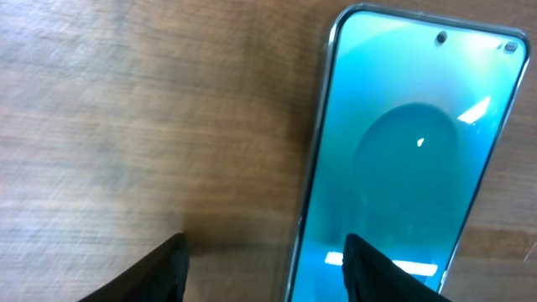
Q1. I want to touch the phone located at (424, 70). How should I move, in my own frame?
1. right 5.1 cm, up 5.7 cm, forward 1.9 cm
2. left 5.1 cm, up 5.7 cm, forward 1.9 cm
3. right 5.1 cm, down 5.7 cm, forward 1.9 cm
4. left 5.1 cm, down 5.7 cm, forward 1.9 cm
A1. 1

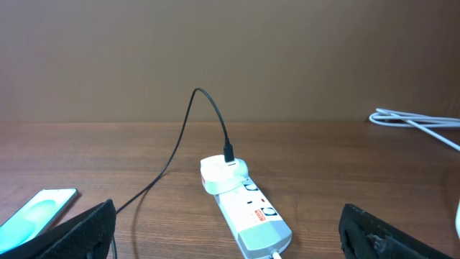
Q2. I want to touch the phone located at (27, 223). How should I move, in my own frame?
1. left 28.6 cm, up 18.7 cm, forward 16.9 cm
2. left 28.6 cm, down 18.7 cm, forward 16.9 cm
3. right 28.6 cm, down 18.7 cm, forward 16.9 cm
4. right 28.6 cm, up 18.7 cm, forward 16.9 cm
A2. 2

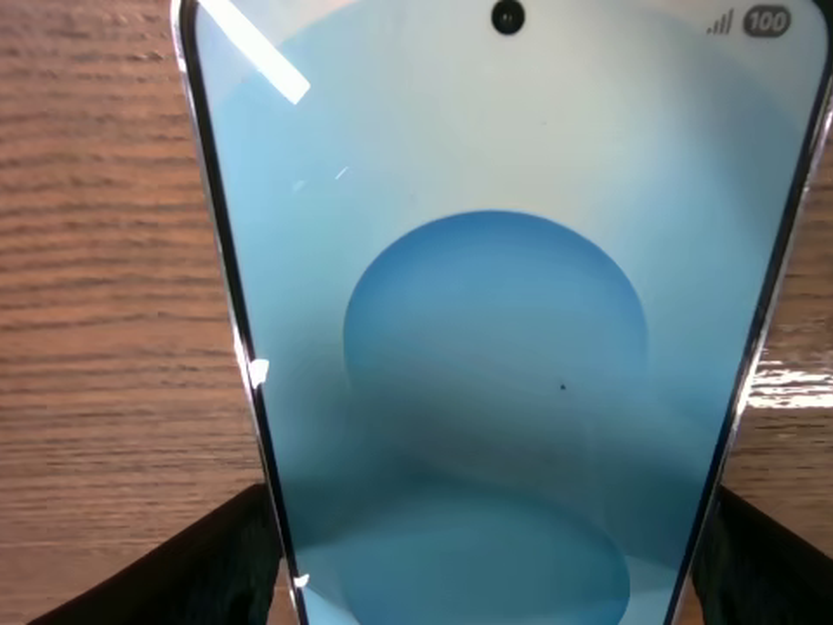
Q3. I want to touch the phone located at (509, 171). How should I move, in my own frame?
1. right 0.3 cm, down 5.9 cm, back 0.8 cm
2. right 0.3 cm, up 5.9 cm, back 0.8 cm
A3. 2

